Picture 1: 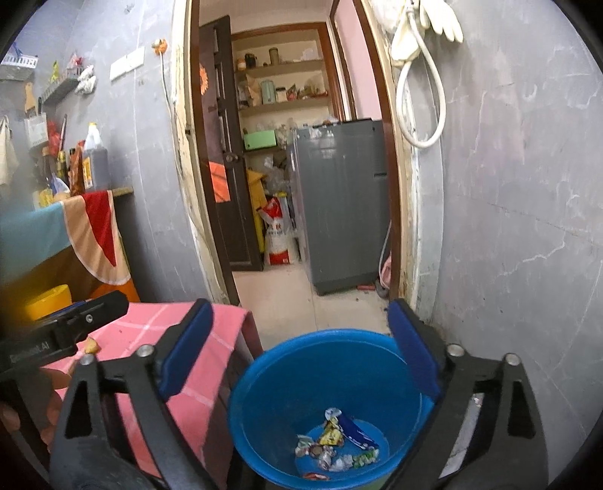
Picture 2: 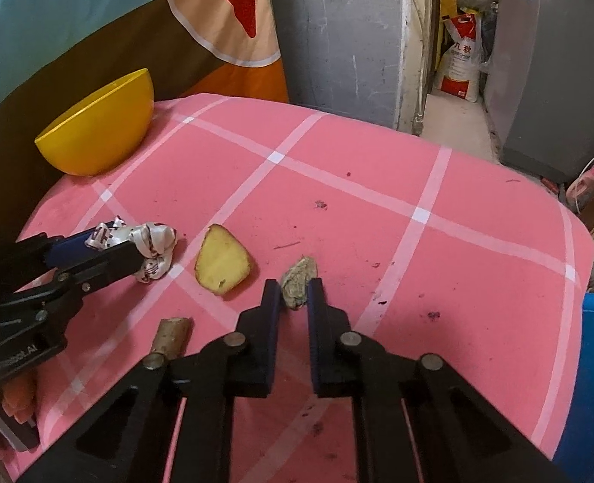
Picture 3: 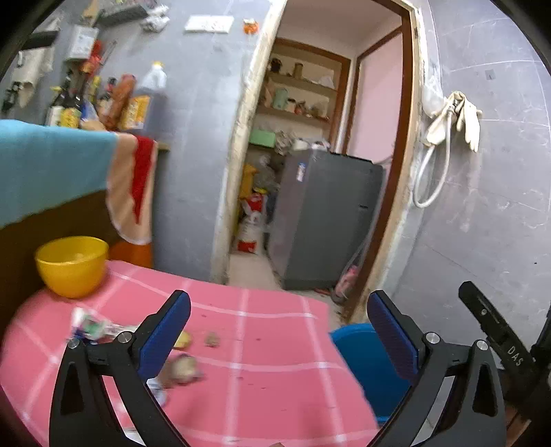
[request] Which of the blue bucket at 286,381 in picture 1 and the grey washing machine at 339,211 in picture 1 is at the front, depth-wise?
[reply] blue bucket
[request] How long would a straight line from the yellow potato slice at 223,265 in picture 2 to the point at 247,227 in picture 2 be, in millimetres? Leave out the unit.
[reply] 32
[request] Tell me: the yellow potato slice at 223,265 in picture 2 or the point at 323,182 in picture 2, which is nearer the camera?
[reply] yellow potato slice at 223,265 in picture 2
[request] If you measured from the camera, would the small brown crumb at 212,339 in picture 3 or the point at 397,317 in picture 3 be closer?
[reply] point at 397,317 in picture 3
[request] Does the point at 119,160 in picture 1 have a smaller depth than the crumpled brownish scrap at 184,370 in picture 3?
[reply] No.
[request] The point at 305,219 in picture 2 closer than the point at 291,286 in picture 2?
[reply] No.
